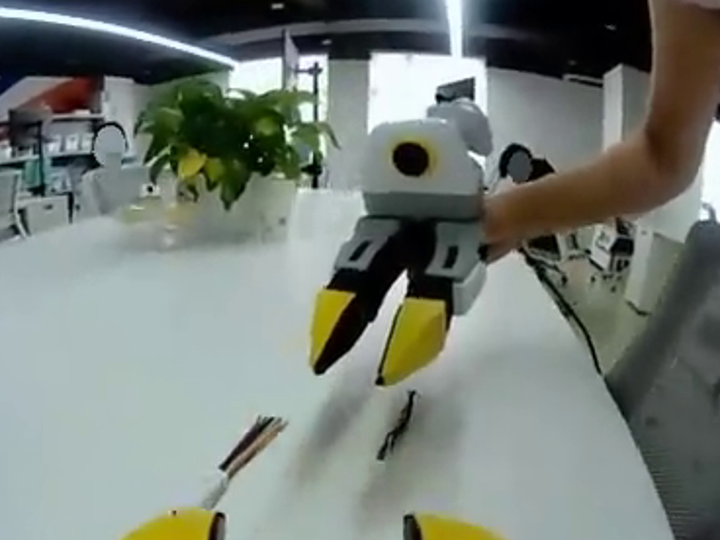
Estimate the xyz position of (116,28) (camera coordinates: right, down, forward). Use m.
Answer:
(-2.583, -2.818, 3.435)

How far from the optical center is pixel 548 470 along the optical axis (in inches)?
8.18

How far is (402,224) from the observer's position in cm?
26.1

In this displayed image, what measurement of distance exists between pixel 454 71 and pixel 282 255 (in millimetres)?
4970

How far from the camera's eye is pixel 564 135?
4.467 meters

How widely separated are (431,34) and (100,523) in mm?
5253

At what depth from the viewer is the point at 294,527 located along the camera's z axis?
164mm

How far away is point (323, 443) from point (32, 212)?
301.3 centimetres

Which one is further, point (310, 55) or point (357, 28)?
point (310, 55)

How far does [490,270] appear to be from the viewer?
63.9cm

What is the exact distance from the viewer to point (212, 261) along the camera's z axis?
60.6 centimetres

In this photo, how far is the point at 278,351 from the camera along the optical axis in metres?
0.339

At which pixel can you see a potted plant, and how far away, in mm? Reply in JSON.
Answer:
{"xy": [227, 132], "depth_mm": 643}

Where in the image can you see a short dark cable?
[394, 425]

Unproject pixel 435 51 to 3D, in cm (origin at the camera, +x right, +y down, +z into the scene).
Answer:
(102.5, -288.3, 483.8)

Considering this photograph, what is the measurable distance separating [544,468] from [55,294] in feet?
1.879

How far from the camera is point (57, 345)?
31.0 centimetres

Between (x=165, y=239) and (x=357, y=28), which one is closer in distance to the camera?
(x=165, y=239)
